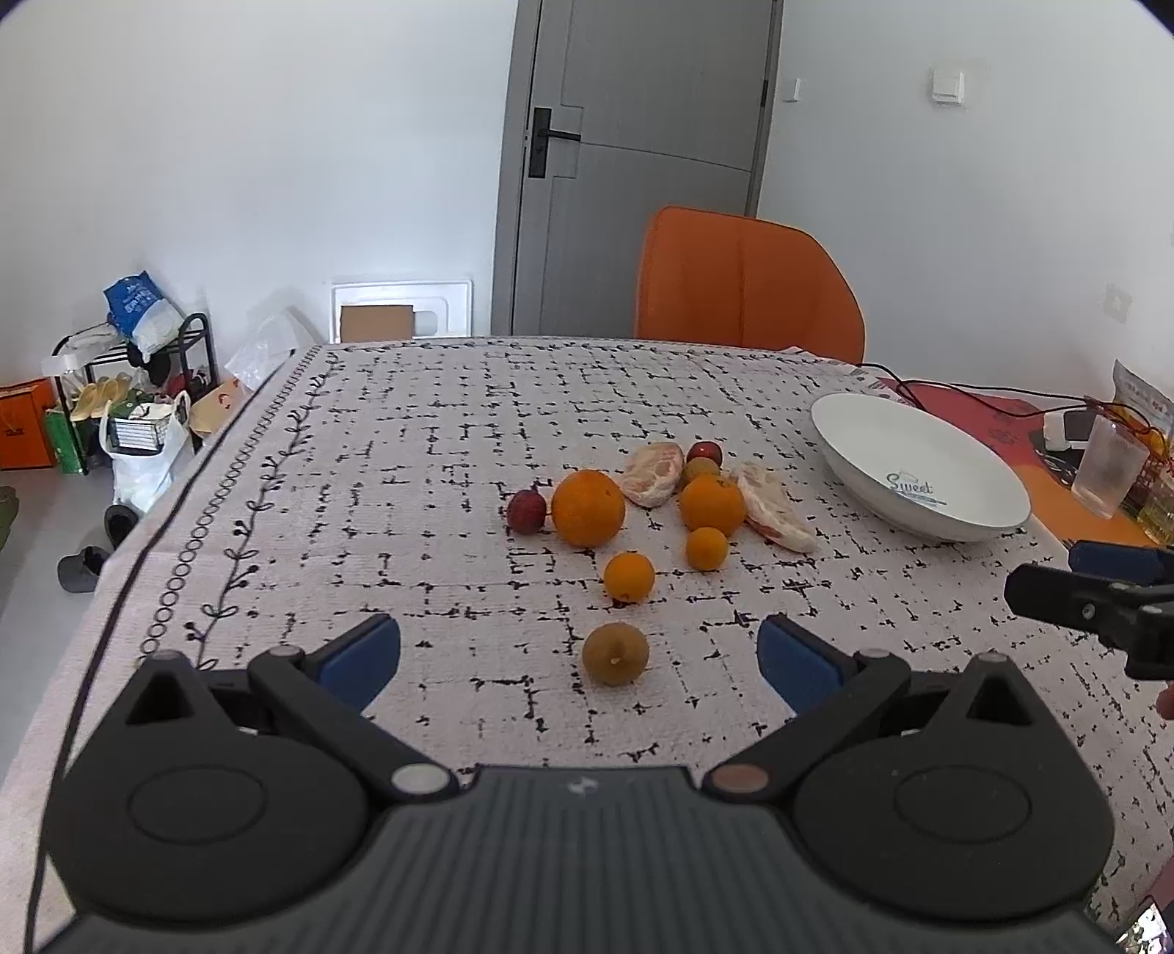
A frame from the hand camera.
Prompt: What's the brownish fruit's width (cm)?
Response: Around 2.8 cm across.

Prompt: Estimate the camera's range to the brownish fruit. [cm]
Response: About 21.3 cm from the camera.

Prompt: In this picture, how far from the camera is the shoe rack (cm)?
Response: Maybe 134.4 cm.

